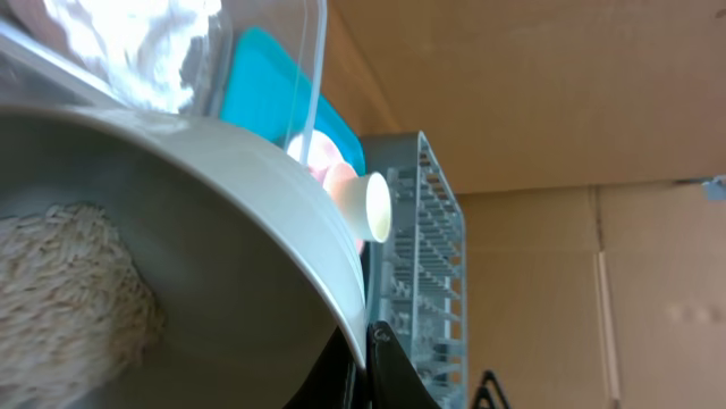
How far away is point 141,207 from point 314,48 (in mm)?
193

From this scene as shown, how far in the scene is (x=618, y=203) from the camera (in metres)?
1.033

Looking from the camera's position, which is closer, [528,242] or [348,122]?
[348,122]

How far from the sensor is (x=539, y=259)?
107.8cm

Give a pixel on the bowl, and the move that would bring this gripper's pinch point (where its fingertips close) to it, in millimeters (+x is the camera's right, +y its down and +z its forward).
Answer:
(204, 250), offset (-58, -17, 40)

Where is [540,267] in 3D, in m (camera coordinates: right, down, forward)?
(0.516, 0.181, 1.071)

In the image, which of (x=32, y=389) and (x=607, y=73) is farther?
(x=607, y=73)

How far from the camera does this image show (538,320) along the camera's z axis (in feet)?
3.403

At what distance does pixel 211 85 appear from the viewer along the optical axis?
30.4cm

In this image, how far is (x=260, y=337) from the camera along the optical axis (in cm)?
14.1

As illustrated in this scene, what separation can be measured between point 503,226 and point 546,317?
0.285m

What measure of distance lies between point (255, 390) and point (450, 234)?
78.3 cm

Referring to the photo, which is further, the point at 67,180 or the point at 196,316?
the point at 196,316

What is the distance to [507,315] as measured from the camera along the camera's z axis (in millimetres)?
1072

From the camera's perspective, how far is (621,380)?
932 mm

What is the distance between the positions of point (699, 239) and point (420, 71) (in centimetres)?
87.2

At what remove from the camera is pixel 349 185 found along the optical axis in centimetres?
39.4

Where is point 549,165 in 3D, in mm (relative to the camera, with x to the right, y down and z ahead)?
(486, -106, 960)
